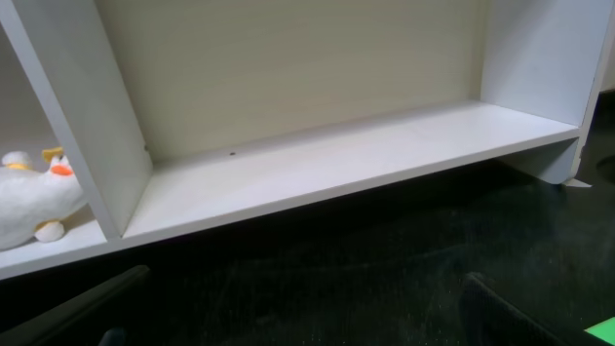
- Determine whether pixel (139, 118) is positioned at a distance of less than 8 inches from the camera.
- no
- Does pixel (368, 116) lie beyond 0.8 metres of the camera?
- no
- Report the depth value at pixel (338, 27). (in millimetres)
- ~447 millimetres
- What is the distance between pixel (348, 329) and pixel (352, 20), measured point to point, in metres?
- ~0.392 metres
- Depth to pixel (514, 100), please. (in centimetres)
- ~46.3 centimetres
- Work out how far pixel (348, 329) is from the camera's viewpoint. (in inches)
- ~10.5 inches
